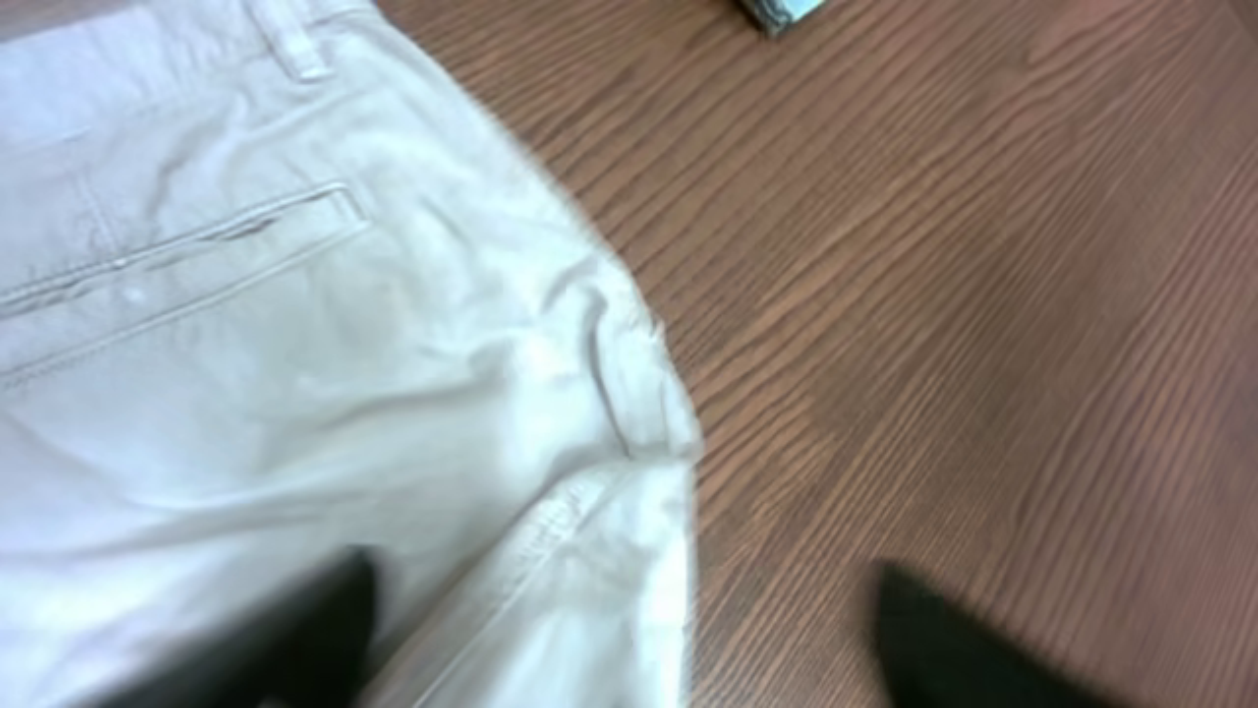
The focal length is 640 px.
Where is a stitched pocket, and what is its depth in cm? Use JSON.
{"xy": [85, 307], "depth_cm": 19.8}
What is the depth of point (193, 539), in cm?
19.6
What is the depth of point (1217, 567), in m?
0.36
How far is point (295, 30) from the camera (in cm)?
23.8
